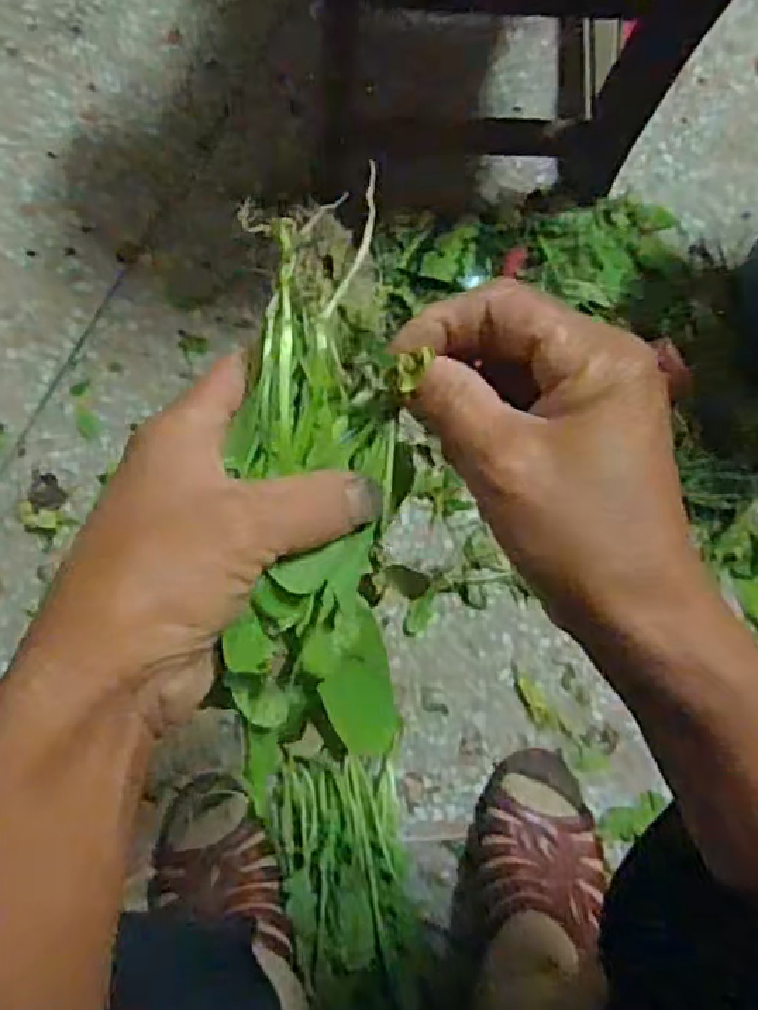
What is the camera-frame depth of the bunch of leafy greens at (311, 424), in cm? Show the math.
Opposite edges: (369, 174), (348, 758)
Real size across the view ≈ 18.9 cm
Apparent size = √((369 - 348)² + (758 - 174)²) = 584 px
Focal length ≈ 880 px
Distance = focal length × real size / apparent size = 880 × 18.9 / 584 = 28.5 cm
